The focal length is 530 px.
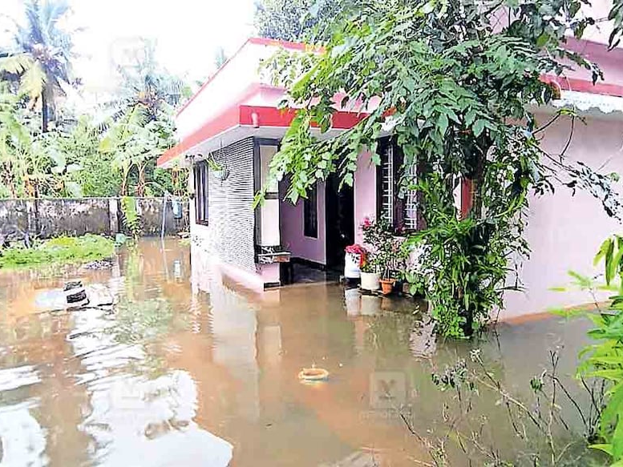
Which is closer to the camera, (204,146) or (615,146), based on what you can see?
(615,146)

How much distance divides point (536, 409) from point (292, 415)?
5.98ft

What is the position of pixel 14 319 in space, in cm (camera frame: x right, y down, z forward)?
(-409, 118, 696)

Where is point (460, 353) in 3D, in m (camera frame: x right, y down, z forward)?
(1.50, 1.23, 5.59)

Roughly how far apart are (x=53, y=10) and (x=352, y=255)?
2124cm

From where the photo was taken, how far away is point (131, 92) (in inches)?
1025

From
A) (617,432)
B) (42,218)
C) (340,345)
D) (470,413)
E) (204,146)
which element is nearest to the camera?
(617,432)

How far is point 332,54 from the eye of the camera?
15.3 ft

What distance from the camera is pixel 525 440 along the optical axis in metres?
3.49

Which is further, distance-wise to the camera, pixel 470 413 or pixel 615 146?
pixel 615 146

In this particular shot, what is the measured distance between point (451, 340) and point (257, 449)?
3.14 meters

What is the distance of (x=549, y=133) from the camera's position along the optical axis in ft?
22.8

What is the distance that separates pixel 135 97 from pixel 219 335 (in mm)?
21202

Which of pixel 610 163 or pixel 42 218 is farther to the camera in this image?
pixel 42 218

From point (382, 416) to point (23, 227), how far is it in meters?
16.8

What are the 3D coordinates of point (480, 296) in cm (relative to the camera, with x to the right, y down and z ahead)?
(178, 67, 587)

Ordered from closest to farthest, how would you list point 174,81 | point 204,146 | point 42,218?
point 204,146
point 42,218
point 174,81

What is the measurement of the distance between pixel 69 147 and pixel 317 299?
15336 mm

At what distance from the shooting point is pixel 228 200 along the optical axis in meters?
10.7

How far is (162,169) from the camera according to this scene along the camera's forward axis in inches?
775

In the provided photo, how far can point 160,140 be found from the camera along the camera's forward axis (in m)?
19.3

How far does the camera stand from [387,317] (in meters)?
7.19

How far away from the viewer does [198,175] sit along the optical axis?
48.5 ft
